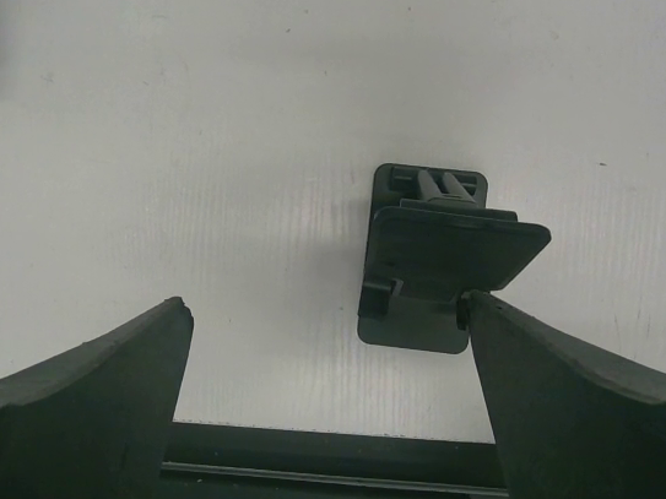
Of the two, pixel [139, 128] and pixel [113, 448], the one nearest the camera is pixel [113, 448].
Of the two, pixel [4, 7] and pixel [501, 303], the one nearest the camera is pixel [501, 303].
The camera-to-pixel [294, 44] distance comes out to thirty centimetres.
